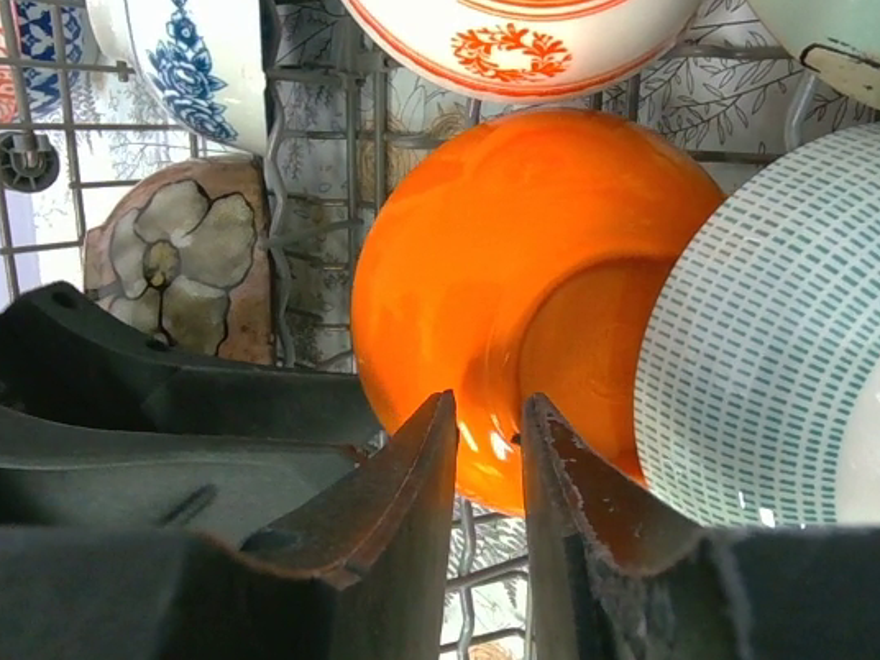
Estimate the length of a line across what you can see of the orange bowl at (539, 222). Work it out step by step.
Physical size ≈ 9.6 cm
Edges: (463, 495), (576, 110)
Size in the image = √((576 − 463)² + (495 − 110)²) = 401 px
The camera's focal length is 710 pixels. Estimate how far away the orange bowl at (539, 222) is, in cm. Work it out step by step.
Depth = focal length × physical size / size in the image = 710 × 9.6 / 401 = 17.0 cm
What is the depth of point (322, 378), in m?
0.20
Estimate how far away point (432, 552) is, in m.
0.10
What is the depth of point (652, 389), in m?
0.15
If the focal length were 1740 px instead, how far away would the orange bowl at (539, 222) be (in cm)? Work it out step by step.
Depth = focal length × physical size / size in the image = 1740 × 9.6 / 401 = 41.7 cm
